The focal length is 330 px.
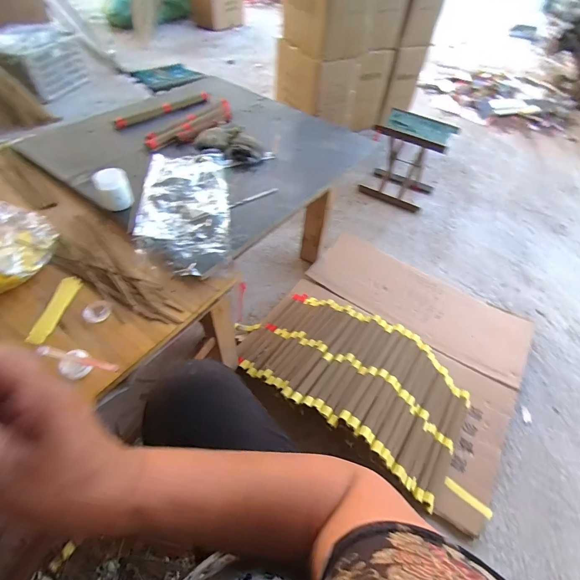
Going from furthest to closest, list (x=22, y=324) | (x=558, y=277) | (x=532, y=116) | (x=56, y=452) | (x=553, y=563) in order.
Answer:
(x=532, y=116), (x=558, y=277), (x=553, y=563), (x=22, y=324), (x=56, y=452)

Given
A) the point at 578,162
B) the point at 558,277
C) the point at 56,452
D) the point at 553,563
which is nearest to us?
the point at 56,452

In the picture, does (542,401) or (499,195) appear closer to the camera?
(542,401)

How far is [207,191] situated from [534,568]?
42.18 inches

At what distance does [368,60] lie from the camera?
5.261 ft

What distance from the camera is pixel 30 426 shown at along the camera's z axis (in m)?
0.168

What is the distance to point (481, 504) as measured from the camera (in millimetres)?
777

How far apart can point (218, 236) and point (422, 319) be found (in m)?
0.745

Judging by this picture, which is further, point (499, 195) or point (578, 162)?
point (578, 162)

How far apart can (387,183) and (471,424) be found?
3.557ft

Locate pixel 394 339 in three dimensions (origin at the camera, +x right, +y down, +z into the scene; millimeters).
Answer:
(264, 124, 848)

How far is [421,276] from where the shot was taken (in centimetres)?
119.8

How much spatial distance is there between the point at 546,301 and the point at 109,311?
54.51 inches

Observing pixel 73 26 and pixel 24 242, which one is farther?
pixel 73 26

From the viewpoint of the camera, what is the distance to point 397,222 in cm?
144.2

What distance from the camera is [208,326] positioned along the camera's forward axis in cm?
70.1

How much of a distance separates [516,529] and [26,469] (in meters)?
0.985

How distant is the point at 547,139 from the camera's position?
202.8 centimetres

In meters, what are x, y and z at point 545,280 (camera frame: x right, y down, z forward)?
(0.969, -0.037, 1.270)

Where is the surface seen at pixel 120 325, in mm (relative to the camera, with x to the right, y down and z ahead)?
(-272, 57, 538)

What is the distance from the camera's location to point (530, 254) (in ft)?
4.419

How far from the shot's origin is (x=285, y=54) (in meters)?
1.663

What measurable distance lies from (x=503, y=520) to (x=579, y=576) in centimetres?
15.9
